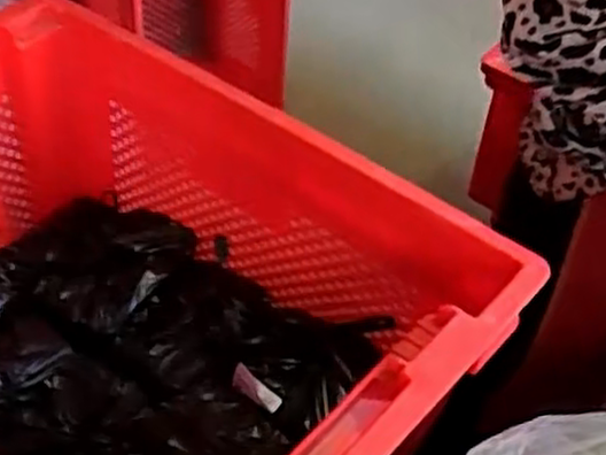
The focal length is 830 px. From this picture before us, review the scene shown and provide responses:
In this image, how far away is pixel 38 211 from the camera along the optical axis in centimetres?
102.9

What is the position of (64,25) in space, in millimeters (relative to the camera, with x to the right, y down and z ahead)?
(-255, -216, 871)

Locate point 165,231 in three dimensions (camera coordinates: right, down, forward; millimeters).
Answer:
(-161, 4, 958)

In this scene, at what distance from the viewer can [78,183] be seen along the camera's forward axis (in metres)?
1.012

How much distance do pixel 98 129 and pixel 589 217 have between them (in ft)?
1.719

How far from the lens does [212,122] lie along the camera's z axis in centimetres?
87.3

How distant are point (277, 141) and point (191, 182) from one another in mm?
161

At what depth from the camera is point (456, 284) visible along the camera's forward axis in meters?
0.769

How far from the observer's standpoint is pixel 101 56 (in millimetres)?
879

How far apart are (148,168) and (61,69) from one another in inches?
5.98

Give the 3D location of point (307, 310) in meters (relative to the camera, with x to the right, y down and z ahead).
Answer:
(0.001, 0.090, 0.902)

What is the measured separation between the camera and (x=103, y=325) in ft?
2.862

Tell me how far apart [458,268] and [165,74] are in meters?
0.348

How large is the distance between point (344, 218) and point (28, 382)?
1.165 ft

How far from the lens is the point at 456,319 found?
0.648m

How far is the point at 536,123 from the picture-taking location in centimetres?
87.7

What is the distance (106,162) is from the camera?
0.993 meters
